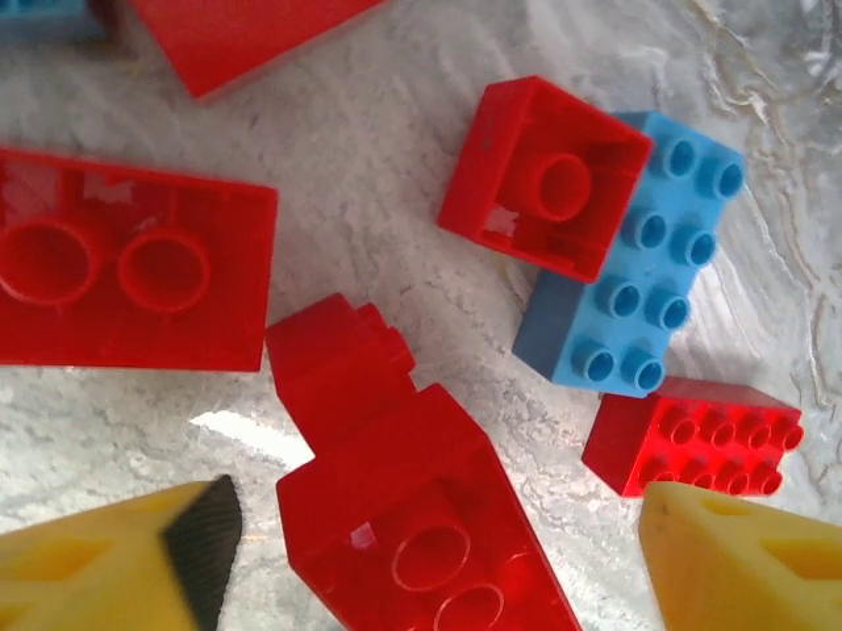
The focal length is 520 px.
Query: Sorting items by how far they are from the camera, closest first, does the blue brick near <57, 23> come after the mid-blue brick near <597, 335>?
Result: No
Query: Would a camera move just long enough to touch the mid-blue brick near <597, 335> be too short to touch the blue brick near <57, 23>?
Result: No
